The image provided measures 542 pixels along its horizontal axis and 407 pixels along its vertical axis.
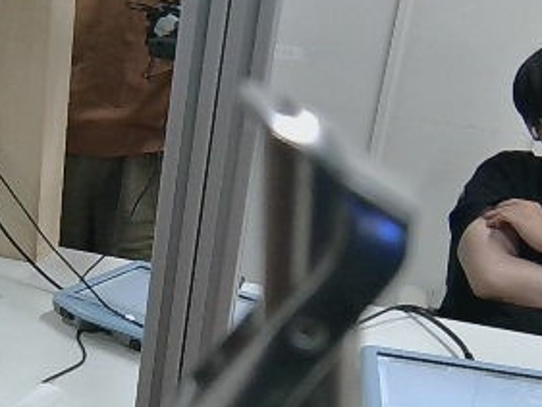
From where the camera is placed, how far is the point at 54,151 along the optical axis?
134.5 centimetres

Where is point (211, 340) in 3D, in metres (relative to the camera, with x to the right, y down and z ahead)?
(-0.042, 0.097, 0.628)

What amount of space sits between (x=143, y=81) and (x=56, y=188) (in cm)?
32.3

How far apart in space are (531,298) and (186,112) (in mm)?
1139

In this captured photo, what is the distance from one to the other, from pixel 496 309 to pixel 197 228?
3.748 feet

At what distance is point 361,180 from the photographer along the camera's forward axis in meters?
0.15

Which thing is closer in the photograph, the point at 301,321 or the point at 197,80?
the point at 301,321

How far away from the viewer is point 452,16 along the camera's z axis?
2451 millimetres

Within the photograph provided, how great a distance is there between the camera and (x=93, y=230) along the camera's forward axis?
1674 millimetres

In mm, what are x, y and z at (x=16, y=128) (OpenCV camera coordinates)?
(-372, -110, 1296)

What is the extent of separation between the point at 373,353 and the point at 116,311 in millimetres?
325

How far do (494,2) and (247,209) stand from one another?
199.1 centimetres

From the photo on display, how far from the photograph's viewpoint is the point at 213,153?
0.60 metres

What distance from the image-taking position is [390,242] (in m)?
0.15

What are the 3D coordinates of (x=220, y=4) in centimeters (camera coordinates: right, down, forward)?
(-3.3, -12.6, 58.2)

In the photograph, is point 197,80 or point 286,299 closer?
point 286,299

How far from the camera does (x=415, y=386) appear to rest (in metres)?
1.03

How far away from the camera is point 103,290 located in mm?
1182

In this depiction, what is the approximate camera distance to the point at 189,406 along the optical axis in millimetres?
165

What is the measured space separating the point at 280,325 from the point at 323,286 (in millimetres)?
11
